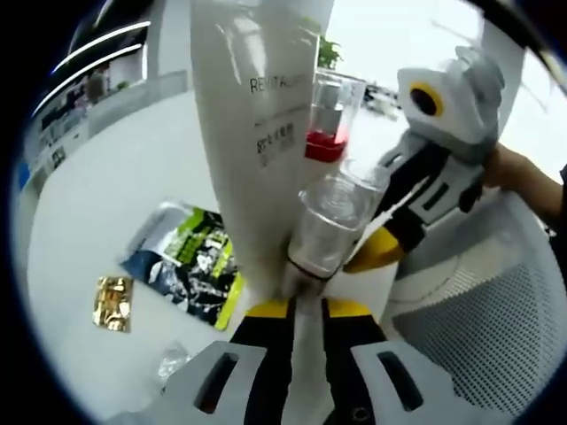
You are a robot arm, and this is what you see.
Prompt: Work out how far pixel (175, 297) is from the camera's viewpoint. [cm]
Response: 14 cm

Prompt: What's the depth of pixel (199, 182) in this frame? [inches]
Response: 10 in

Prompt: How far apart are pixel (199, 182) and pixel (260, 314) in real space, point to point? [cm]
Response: 23 cm

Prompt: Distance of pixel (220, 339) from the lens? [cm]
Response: 12 cm

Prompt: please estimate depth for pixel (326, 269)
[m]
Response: 0.09 m

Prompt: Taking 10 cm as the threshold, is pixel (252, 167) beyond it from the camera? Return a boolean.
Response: false

